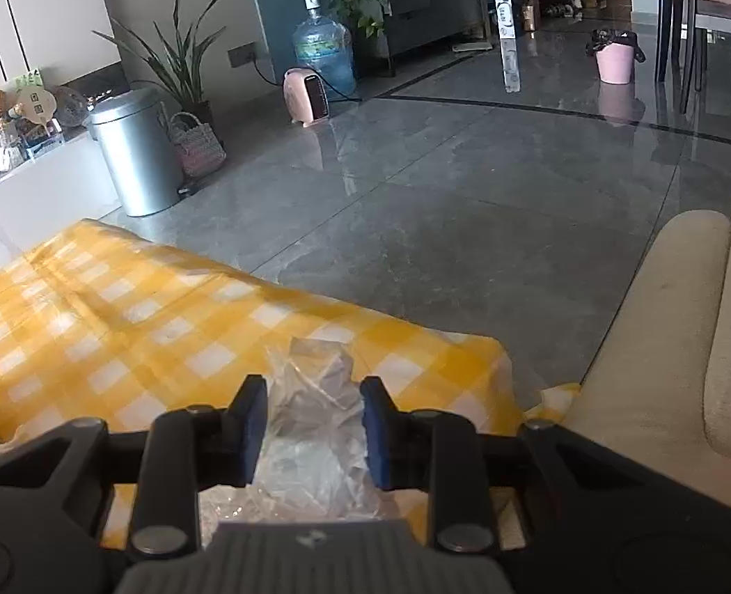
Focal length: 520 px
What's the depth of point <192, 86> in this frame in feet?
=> 5.9 ft from the camera.
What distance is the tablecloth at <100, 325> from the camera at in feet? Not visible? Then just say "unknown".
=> Close to 1.3 ft.
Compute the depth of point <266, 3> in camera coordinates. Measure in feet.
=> Its depth is about 7.1 ft.
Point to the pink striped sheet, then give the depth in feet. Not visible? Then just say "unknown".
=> unknown
